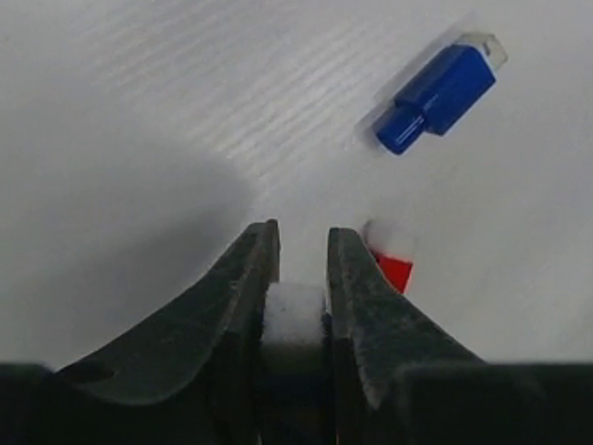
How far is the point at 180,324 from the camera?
93 millimetres

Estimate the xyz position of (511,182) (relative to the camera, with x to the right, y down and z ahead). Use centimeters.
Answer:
(6.5, -1.2, 20.6)

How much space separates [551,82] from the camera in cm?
20.2

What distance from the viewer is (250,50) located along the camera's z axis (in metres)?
0.161

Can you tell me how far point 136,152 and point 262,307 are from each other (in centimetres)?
6.0

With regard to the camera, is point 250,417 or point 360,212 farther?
point 360,212

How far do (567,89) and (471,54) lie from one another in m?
0.049

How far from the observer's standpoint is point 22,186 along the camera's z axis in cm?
14.9

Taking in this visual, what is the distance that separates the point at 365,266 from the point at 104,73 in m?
0.074

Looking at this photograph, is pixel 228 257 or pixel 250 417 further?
pixel 228 257

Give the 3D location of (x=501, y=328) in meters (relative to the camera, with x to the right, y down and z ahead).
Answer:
(0.064, 0.033, 0.219)

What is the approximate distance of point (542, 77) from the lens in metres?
0.200

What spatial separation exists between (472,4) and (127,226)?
108 mm

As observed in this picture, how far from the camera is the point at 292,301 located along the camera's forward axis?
0.377 ft

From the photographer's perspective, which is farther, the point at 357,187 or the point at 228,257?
the point at 357,187

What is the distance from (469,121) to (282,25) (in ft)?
0.207

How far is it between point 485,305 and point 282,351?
0.123 meters

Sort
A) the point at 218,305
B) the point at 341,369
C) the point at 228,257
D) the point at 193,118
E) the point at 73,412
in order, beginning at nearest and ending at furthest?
1. the point at 73,412
2. the point at 341,369
3. the point at 218,305
4. the point at 228,257
5. the point at 193,118

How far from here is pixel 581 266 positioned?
0.228 m

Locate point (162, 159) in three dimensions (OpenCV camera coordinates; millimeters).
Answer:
(-30, -15, 160)

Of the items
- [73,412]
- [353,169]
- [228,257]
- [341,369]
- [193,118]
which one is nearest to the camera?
[73,412]

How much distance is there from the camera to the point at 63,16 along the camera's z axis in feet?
0.468

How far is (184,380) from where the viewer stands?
0.228ft
